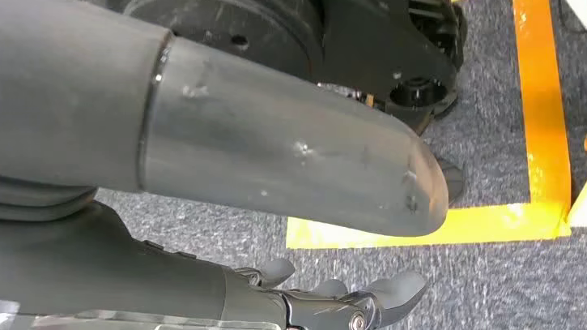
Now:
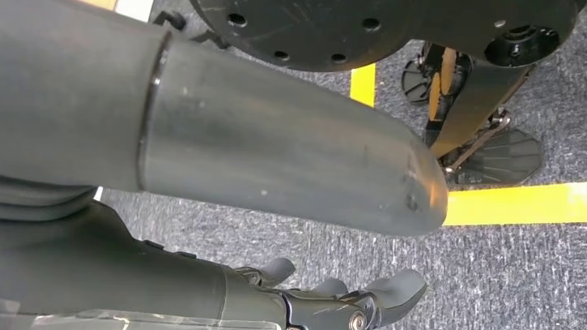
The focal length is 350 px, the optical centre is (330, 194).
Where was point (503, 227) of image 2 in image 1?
[431, 247]
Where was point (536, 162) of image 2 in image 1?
[459, 187]
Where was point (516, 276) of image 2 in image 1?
[443, 291]
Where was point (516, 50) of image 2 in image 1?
[417, 95]
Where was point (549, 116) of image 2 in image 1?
[469, 147]
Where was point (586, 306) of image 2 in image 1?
[501, 317]
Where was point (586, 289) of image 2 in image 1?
[501, 300]
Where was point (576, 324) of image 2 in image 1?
out of view
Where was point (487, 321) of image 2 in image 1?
out of view
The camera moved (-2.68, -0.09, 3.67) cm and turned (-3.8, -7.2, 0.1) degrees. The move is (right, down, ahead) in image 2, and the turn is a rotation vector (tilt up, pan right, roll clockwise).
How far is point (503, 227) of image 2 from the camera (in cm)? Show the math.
In image 1: (431, 247)
Lens distortion: small
With the camera's turn undone = (431, 247) rotated by (3.8, 7.2, -0.1) degrees = (480, 225)
Parallax in x = 480 - 503 = -23 px
Pixels from centre = 480 - 330 = 150 px
Depth = (focal length * move right - pixels from centre * move ahead) / parallax = (350 * (-2.68) - 150 * 3.67) / (-23) = (-938 - 550.5) / (-23) = -1488.5 / (-23) = 64.7 cm
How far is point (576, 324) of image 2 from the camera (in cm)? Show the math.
In image 1: out of view, so can't triangulate
Depth: about 55.0 cm
